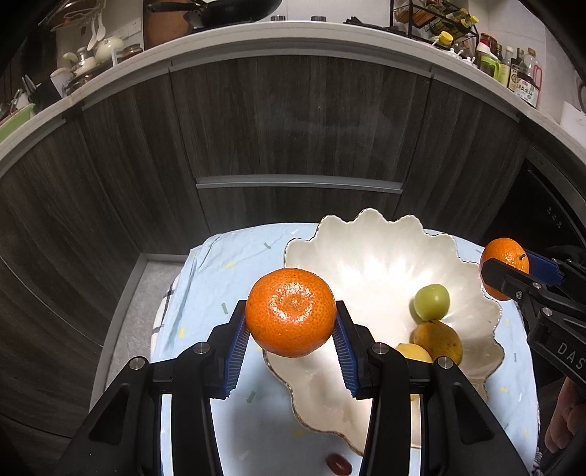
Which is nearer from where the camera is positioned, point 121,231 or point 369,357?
point 369,357

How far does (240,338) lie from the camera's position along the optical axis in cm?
8.8

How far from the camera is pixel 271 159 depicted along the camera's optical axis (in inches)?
20.70

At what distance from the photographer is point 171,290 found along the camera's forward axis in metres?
0.281

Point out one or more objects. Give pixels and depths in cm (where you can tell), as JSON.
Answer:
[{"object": "scalloped white bowl", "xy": [366, 241], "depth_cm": 28.9}, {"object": "green fruit", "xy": [431, 302], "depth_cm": 22.0}, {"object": "tabletop", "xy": [234, 256], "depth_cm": 31.7}, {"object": "mandarin", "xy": [290, 311], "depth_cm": 9.2}, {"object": "grape", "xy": [339, 463]}]

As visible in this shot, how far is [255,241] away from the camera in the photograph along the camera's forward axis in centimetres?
33.7

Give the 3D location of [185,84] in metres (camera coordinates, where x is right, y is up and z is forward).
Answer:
(-0.236, 0.371, 0.363)

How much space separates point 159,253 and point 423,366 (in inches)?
38.18

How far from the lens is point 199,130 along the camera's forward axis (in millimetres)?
459

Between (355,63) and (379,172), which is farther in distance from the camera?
(379,172)

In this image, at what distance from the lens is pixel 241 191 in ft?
1.962

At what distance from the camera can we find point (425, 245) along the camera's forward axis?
0.894 ft

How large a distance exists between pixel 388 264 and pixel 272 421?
24.6 centimetres

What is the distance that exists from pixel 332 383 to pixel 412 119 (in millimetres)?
549

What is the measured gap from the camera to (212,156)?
516 millimetres

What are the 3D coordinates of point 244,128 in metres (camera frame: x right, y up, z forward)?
(-0.105, 0.280, 0.462)

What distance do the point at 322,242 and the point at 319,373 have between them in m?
0.151

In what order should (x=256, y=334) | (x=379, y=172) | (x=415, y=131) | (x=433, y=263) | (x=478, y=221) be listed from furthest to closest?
(x=478, y=221) → (x=379, y=172) → (x=415, y=131) → (x=433, y=263) → (x=256, y=334)
